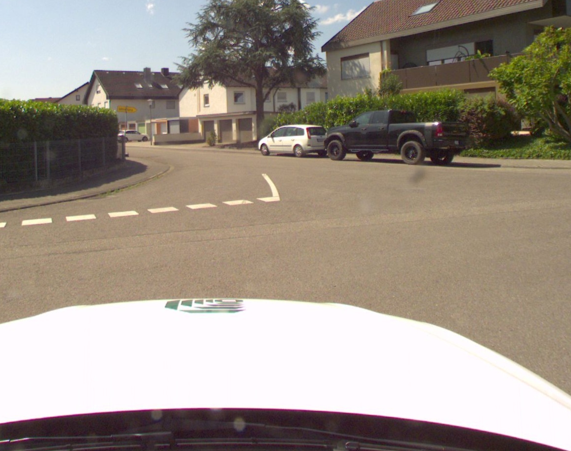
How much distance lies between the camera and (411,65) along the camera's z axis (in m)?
30.0

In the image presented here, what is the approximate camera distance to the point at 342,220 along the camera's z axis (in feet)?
25.1

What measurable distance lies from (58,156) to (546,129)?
19874 millimetres

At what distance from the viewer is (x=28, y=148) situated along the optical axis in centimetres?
1222

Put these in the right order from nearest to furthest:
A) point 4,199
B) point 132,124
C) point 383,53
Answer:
point 4,199
point 383,53
point 132,124

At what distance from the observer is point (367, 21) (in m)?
32.8

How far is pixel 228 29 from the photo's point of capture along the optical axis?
109 feet

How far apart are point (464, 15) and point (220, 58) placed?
46.5 ft

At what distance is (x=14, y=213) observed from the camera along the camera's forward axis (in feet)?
28.7

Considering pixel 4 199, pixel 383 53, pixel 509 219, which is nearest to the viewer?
pixel 509 219

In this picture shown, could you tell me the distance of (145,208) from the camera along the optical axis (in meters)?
8.98

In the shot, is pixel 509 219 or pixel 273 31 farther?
pixel 273 31

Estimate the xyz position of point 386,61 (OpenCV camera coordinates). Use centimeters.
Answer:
(616, -998, 2976)

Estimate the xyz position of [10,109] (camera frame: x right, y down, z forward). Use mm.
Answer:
(-7316, -2875, 11414)

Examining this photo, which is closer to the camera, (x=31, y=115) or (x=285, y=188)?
(x=285, y=188)

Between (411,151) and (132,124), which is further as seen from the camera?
(132,124)

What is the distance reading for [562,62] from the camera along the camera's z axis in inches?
732

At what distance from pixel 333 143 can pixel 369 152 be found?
1.89 m

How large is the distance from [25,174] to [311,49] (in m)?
27.2

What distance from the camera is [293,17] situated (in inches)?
1183

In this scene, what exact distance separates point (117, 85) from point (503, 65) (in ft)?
188

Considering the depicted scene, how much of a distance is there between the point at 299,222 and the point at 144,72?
6931 centimetres

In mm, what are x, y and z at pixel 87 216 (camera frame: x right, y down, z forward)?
(-3516, -98, 8187)
